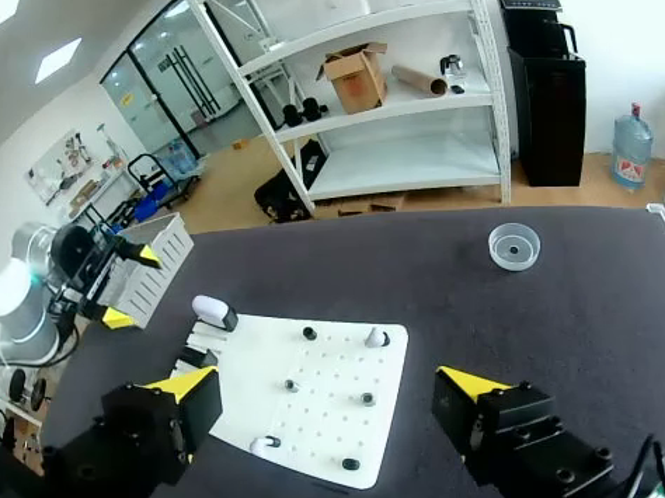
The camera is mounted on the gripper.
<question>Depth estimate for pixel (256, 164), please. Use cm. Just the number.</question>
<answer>286.2</answer>
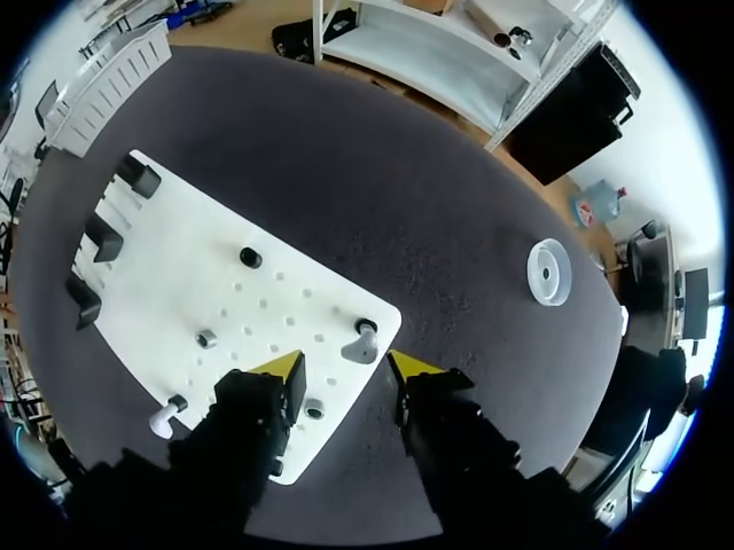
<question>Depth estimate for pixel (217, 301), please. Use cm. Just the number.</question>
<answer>13.9</answer>
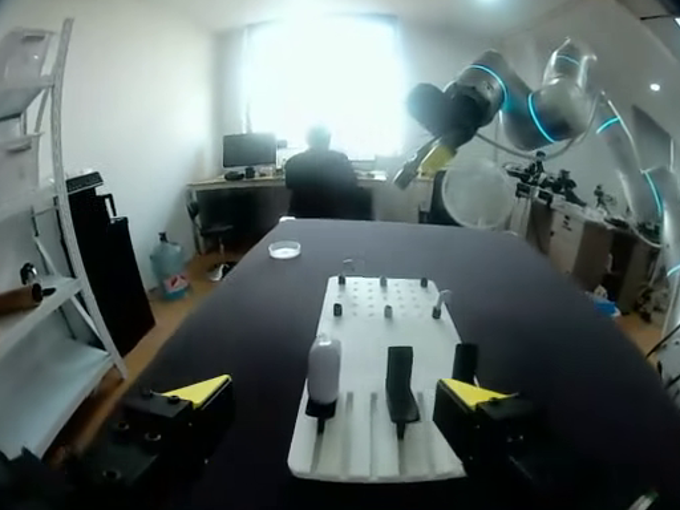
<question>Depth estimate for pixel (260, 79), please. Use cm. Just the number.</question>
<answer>250.7</answer>
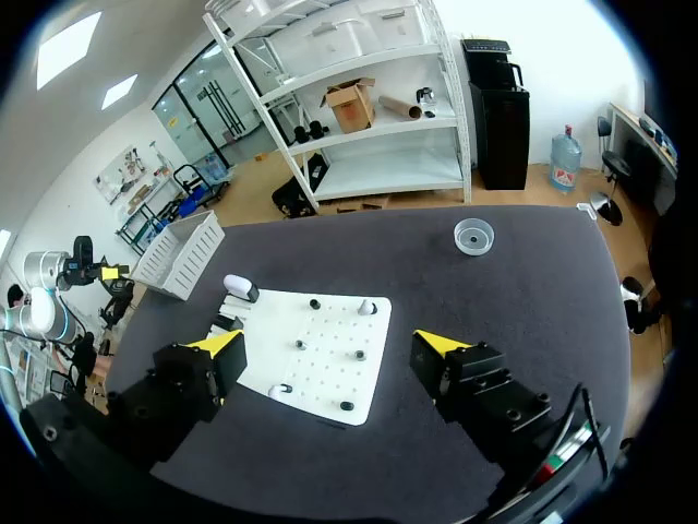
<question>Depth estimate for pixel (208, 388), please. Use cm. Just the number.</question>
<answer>6.4</answer>
